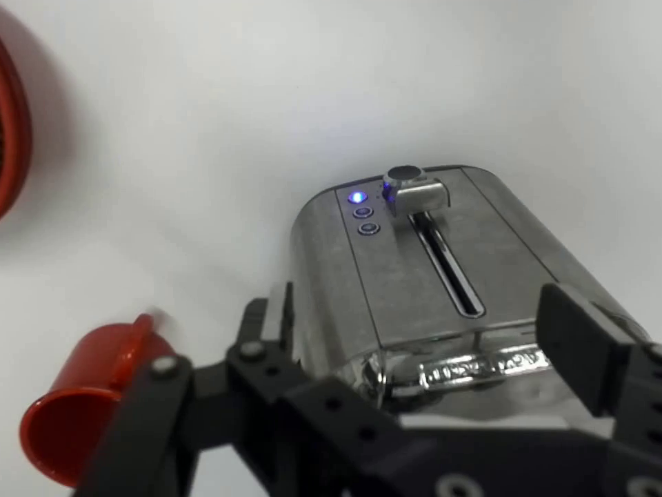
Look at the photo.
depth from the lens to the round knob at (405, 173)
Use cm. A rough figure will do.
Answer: Roughly 28cm
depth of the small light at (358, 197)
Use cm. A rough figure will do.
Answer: Roughly 30cm
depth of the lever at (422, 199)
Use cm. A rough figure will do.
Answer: Roughly 26cm
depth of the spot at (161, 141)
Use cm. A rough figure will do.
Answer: Roughly 32cm
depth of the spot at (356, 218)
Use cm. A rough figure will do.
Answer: Roughly 28cm
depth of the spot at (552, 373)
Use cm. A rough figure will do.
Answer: Roughly 18cm
